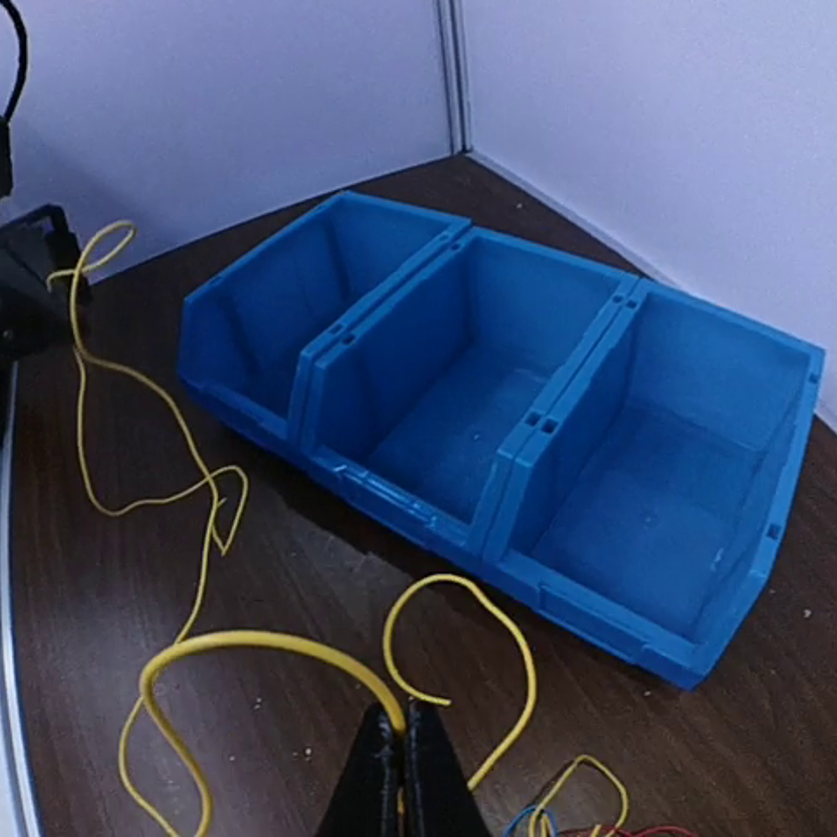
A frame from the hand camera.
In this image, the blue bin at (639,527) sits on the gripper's right.
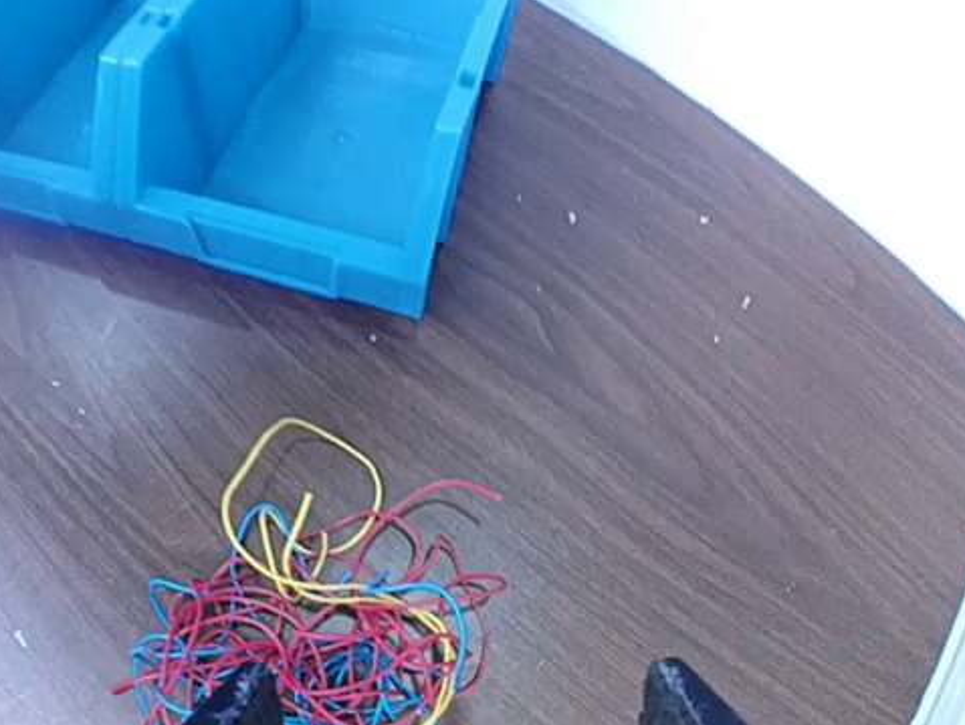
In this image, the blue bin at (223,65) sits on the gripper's left.
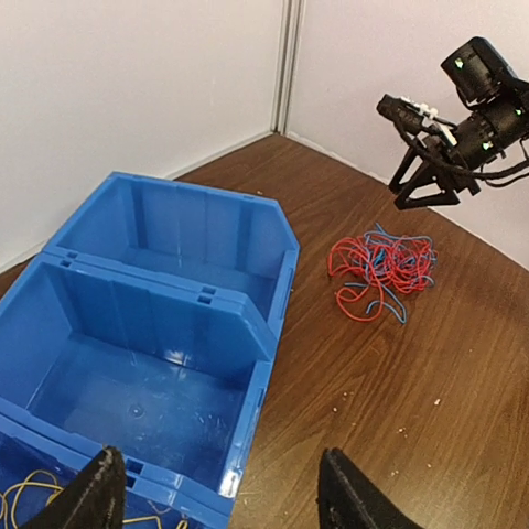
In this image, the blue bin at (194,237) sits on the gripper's left.
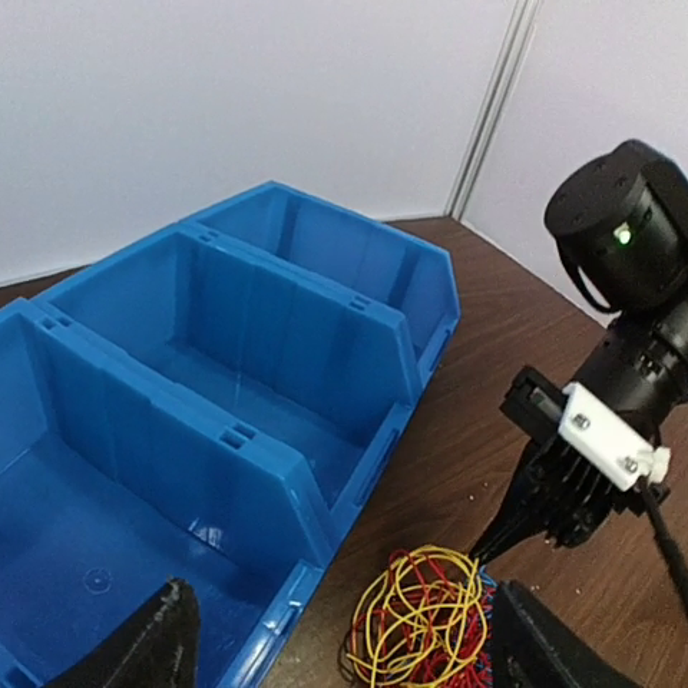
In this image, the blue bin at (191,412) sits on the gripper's left.
